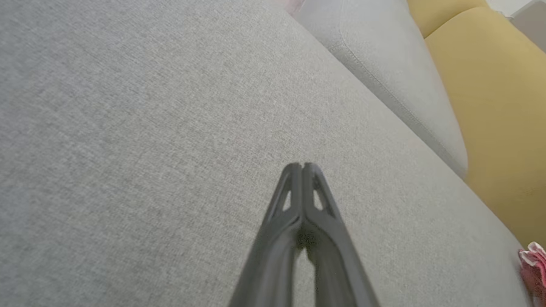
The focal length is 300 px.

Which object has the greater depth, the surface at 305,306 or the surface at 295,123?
surface at 295,123
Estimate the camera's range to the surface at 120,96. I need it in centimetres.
16.6
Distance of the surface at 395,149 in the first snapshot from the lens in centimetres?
35.1
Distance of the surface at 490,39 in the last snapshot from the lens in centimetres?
109.4
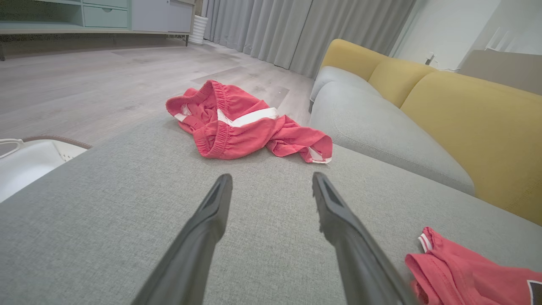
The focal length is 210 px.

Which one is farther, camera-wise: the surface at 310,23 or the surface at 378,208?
surface at 310,23
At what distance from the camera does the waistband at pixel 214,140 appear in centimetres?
29.9
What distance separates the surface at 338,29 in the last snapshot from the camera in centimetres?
324.1
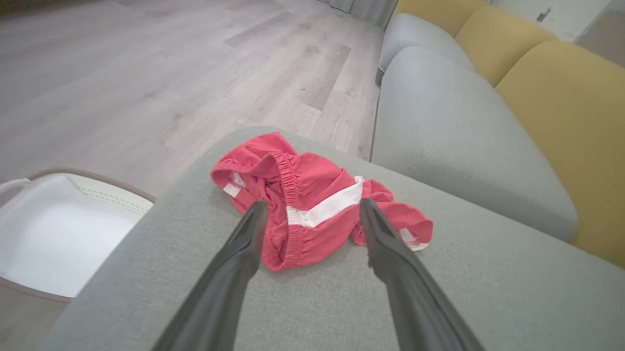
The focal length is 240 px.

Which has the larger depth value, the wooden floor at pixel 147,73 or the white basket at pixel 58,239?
wooden floor
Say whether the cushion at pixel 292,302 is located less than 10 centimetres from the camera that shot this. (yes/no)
No
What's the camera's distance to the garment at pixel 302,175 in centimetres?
26.8
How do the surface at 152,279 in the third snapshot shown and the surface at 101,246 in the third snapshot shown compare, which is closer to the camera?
surface at 152,279 in the third snapshot shown
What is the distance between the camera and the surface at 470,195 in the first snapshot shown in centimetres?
49.3
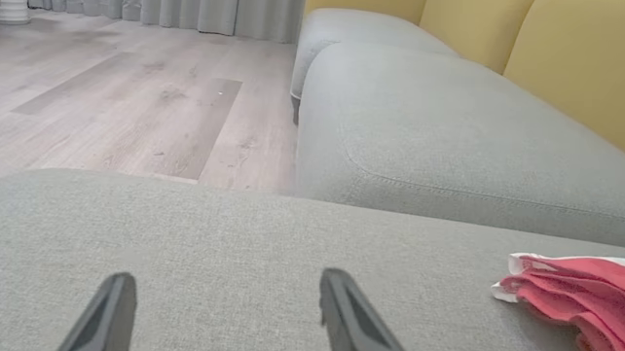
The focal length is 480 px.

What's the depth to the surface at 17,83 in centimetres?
182.3
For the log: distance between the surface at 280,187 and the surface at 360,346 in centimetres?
131.8
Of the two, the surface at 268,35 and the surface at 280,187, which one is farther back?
surface at 268,35
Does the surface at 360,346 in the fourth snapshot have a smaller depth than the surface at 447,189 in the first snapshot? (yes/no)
Yes
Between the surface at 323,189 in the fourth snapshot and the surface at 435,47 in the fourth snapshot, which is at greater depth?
surface at 435,47 in the fourth snapshot
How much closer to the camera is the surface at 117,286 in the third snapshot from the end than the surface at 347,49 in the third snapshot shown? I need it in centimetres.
191.4
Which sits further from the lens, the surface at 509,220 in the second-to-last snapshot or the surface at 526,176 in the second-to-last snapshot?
surface at 526,176 in the second-to-last snapshot
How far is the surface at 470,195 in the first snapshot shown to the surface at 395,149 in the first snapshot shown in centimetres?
25.9
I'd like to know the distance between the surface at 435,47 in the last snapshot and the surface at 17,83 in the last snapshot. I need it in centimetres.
163.0
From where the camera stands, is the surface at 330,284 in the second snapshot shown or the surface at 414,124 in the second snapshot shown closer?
surface at 330,284 in the second snapshot shown
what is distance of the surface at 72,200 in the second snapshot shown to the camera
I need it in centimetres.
19.9
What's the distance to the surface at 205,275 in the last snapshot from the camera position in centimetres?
31.5
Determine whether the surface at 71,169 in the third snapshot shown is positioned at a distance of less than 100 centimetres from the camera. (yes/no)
Yes
